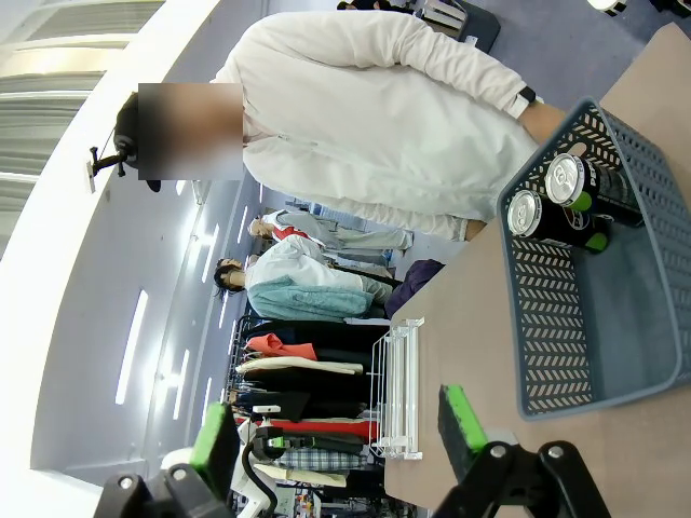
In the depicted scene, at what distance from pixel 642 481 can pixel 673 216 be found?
11.43 inches

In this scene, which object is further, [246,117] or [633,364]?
[246,117]

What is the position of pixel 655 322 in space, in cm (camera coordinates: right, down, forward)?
(35.1, 6.3, 34.0)

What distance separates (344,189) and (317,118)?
15.2cm

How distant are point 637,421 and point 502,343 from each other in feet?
1.10

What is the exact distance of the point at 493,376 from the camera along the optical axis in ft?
2.19

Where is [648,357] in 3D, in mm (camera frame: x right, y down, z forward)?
(343, 103, 341)

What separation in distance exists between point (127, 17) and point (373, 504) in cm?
495.3

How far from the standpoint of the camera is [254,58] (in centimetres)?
62.1

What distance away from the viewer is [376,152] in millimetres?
696

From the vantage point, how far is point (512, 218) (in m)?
0.47

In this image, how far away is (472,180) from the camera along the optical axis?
28.03 inches

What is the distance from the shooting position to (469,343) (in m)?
0.78

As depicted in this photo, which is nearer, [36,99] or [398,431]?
[398,431]

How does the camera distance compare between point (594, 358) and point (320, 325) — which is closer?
point (594, 358)

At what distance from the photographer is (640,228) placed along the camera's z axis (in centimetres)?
38.2

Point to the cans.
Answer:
[551,206]

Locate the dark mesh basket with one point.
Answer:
(561, 325)

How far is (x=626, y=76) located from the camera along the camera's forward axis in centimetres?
40.4
